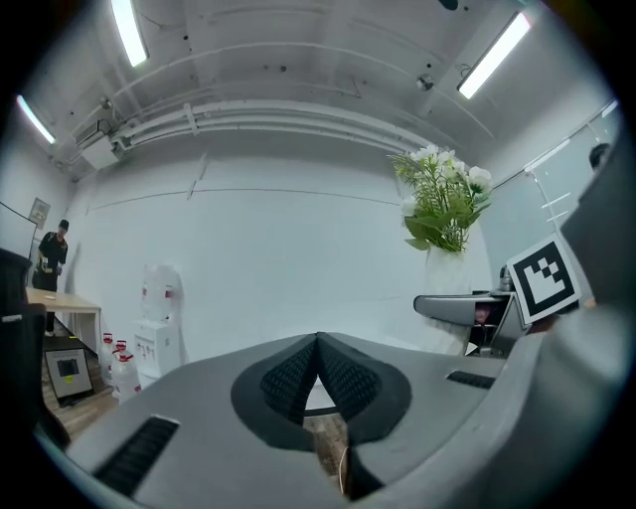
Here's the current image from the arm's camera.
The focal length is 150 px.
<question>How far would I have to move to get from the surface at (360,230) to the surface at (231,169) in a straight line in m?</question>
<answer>Just about 1.86m.</answer>
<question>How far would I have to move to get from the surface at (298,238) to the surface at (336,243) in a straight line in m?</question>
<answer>Just about 0.42m.</answer>
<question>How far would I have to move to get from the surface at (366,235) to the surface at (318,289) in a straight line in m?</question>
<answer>Just about 0.88m.</answer>
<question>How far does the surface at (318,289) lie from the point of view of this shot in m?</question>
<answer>Roughly 1.49m from the viewpoint.</answer>
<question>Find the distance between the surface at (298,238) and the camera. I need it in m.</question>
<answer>About 1.59m.</answer>
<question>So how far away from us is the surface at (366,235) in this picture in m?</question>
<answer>Roughly 1.78m from the viewpoint.</answer>
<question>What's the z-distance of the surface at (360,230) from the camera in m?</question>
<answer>That's 1.78m.</answer>
